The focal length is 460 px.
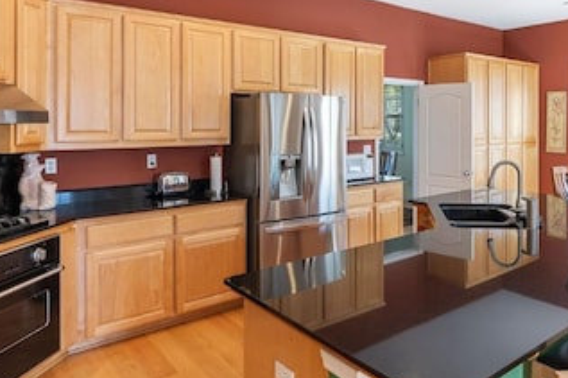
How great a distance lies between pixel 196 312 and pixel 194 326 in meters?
0.10

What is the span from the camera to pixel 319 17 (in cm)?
453

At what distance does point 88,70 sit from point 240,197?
54.7 inches

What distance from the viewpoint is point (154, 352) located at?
3.31 m

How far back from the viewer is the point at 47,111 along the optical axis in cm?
300

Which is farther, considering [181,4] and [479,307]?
[181,4]

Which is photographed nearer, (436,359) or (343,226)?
(436,359)

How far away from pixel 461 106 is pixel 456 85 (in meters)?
0.26

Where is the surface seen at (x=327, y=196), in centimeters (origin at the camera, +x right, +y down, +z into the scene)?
(39, 4, 391)

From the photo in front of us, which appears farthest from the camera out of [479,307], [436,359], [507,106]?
[507,106]

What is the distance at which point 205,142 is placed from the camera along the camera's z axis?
12.3 feet

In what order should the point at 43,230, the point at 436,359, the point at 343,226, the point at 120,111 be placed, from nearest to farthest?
the point at 436,359
the point at 43,230
the point at 120,111
the point at 343,226

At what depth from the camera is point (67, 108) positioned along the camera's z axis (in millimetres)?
3247

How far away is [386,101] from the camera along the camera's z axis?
5565mm

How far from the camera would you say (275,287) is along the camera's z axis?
1720mm

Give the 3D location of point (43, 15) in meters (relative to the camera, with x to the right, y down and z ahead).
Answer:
(-1.48, -1.11, 3.07)

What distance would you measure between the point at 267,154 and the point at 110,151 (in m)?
1.16

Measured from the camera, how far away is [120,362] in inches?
126

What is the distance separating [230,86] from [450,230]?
215cm

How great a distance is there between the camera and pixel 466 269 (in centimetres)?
180

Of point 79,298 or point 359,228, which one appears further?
point 359,228

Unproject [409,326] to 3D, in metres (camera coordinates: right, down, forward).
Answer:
(0.37, 0.39, 1.35)

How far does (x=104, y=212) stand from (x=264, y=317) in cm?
193
